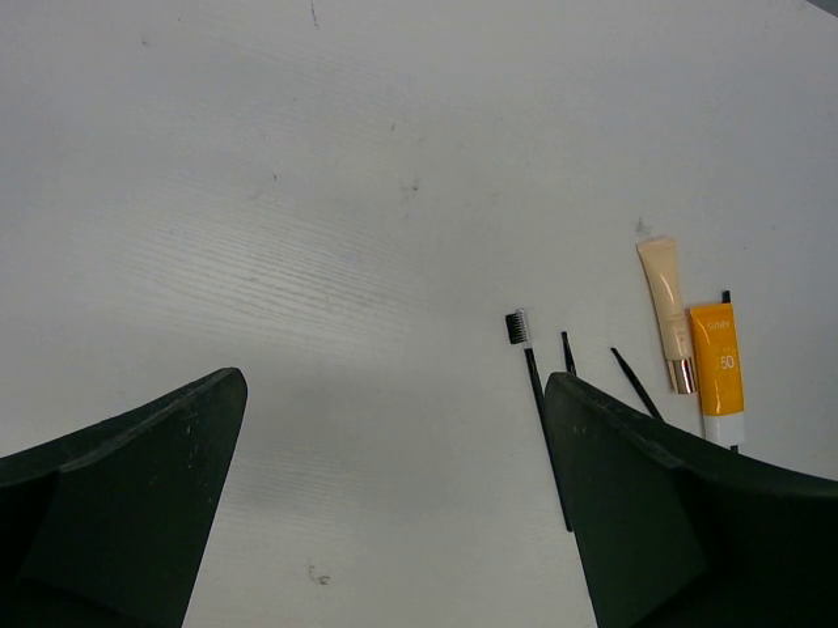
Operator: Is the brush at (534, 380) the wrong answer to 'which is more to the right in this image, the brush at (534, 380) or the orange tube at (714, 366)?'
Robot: Yes
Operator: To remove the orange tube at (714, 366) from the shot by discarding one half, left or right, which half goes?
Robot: Right
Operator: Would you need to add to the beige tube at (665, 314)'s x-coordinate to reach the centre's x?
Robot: No
